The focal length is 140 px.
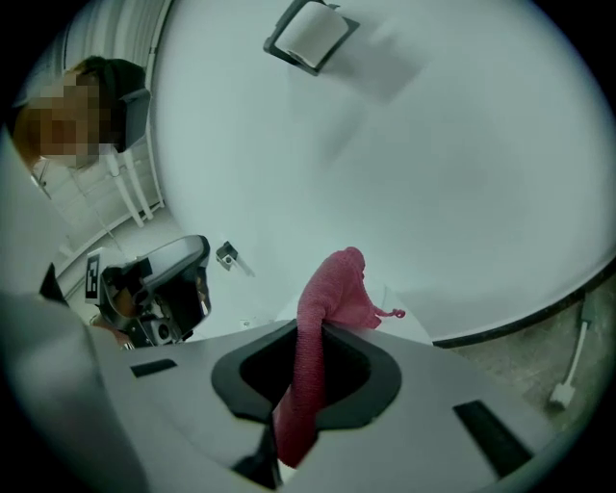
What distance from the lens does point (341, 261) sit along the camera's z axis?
123 millimetres

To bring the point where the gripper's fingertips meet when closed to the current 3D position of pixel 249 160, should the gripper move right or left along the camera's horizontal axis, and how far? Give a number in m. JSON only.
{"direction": "left", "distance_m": 0.200}

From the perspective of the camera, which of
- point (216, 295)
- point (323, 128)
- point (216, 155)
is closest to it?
point (323, 128)

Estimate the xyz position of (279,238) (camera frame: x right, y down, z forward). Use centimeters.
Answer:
(-12.2, -3.2, 59.6)

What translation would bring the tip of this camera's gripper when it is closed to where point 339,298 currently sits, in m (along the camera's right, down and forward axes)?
(0.031, -0.010, 0.007)

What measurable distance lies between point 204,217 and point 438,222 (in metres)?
1.30

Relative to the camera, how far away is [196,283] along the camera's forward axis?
0.15 meters

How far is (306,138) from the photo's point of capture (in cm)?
31.7

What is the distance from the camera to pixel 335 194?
1.200 ft

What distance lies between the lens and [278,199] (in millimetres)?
481

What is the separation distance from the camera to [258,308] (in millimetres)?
1553

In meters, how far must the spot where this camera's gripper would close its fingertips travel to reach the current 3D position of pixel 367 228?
0.33

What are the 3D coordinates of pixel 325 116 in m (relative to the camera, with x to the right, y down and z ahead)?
(0.038, -0.292, 0.266)

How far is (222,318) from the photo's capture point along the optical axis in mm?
1550

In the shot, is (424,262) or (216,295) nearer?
(424,262)

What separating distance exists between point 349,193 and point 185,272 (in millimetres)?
359

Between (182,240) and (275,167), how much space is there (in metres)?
0.37

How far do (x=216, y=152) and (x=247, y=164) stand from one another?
0.746ft

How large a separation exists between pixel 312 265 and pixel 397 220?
36.0 centimetres

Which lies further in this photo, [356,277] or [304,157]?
[304,157]

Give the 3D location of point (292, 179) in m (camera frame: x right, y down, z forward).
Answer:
(-0.050, -0.197, 0.409)

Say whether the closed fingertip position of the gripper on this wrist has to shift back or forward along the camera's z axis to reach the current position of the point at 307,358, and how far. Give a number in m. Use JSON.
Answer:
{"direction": "back", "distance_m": 0.027}

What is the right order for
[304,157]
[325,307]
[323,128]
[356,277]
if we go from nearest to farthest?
[325,307] → [356,277] → [323,128] → [304,157]

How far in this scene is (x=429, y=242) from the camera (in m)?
0.29

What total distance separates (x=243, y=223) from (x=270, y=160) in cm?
39.1

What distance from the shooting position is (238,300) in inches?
68.20

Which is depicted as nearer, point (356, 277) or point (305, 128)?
point (356, 277)
